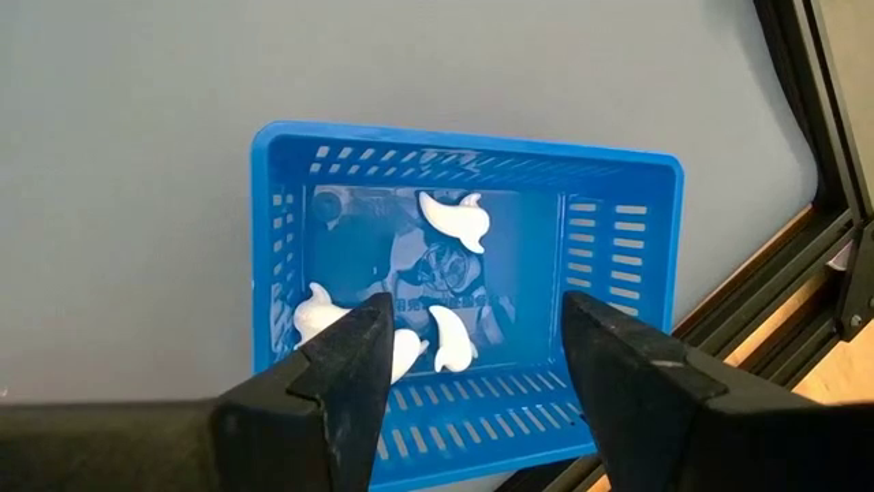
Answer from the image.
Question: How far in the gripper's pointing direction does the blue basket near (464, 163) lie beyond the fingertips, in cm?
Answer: 6.2 centimeters

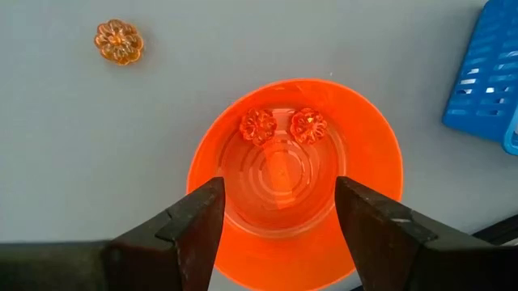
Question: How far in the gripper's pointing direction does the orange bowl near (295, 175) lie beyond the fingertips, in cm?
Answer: 6.5 centimeters

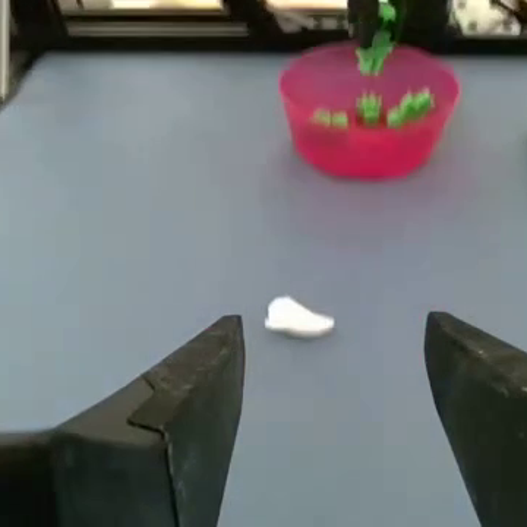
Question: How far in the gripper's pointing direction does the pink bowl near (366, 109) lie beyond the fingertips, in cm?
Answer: 26.9 centimeters

